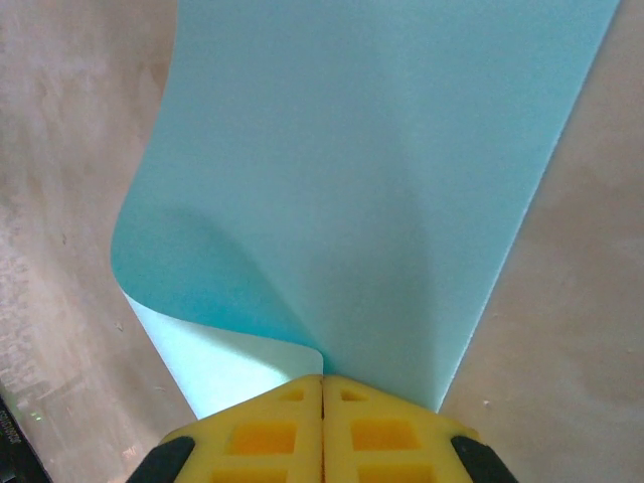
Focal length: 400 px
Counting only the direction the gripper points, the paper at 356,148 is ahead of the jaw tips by 0.4 inches.
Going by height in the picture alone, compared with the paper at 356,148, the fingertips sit lower.
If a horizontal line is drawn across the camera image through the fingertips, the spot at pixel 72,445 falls below it.
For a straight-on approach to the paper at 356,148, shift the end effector 0.2 inches right and 2.2 inches up.
